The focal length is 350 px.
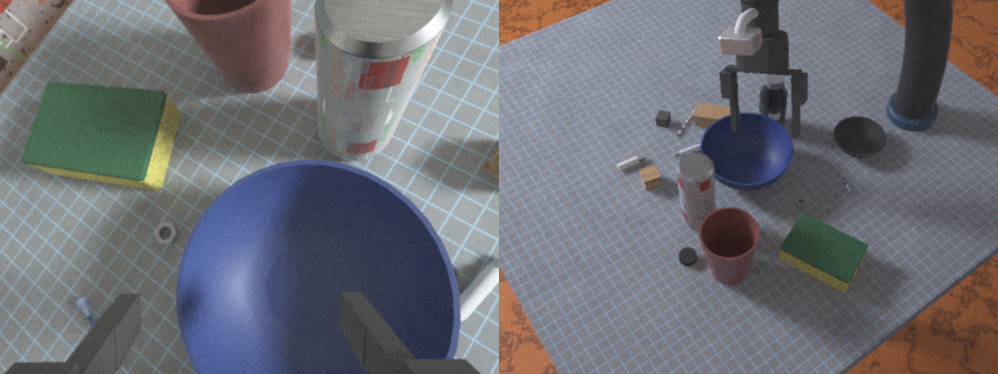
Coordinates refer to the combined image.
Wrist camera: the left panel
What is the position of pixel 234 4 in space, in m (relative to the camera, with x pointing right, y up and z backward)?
(-0.012, 0.142, -0.273)

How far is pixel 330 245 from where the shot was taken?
0.805ft

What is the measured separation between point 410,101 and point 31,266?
0.331 meters

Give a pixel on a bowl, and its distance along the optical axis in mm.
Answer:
[300, 267], 246 mm

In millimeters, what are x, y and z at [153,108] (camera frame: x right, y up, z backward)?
(-73, 60, -266)

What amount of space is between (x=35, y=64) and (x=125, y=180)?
187 millimetres

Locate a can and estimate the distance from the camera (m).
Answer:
(370, 67), 0.146 m

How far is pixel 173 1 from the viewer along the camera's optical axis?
0.217 m

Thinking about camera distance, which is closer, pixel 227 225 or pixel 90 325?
pixel 227 225

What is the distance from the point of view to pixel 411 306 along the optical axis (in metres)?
0.209

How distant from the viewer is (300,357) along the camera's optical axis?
228 mm

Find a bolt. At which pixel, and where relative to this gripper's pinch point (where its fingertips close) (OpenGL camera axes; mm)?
[85,310], offset (-121, -40, -109)

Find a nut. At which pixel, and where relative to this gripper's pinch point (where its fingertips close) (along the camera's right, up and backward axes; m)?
(162,230), offset (-0.064, 0.021, -0.114)

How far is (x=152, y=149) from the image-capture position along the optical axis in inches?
10.31

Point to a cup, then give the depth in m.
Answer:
(241, 38), 0.212 m

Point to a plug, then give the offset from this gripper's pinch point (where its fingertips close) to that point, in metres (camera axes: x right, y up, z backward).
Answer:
[482, 286], offset (0.145, -0.005, -0.059)

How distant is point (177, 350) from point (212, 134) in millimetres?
167

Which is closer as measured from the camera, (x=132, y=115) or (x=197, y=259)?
(x=197, y=259)

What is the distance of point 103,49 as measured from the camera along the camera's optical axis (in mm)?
337

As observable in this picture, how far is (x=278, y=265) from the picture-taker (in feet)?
0.819

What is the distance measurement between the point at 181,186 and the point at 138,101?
0.240 feet

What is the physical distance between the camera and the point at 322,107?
209 mm
